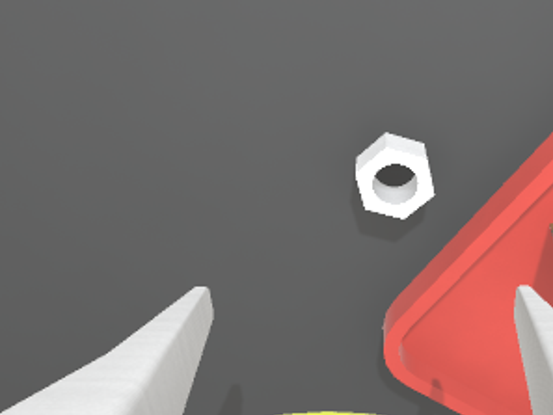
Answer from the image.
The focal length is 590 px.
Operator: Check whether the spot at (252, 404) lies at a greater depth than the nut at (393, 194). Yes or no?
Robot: yes
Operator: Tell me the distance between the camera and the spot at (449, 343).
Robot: 254 mm
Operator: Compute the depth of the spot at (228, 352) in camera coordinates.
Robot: 278 mm
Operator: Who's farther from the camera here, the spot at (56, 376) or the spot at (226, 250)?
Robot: the spot at (56, 376)
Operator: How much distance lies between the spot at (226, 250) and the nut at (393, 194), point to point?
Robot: 73 mm
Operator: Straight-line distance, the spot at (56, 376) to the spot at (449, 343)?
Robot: 179 mm
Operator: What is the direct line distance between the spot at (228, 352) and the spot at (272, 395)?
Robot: 32 mm
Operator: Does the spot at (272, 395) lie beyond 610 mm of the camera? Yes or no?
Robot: no
